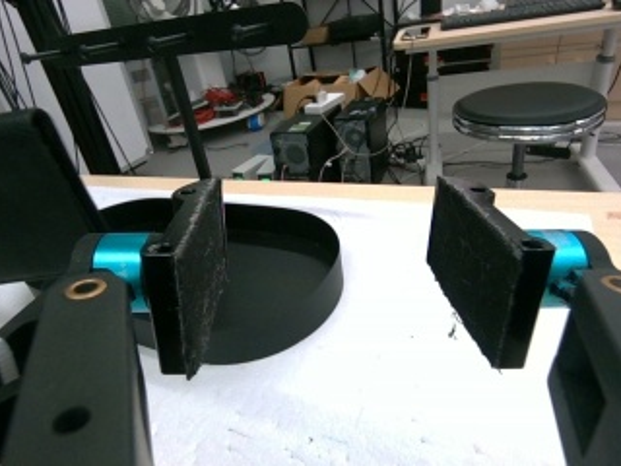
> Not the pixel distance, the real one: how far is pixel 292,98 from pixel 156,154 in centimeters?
Approx. 110.1 centimeters
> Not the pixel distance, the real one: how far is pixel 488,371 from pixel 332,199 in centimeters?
Approx. 25.3 centimeters
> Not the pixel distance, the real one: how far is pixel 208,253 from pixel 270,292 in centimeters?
Approx. 22.7 centimeters
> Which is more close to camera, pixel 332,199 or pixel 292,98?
Pixel 332,199
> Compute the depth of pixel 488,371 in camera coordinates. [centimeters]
Approx. 23.5 centimeters
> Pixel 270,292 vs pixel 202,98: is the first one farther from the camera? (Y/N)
N
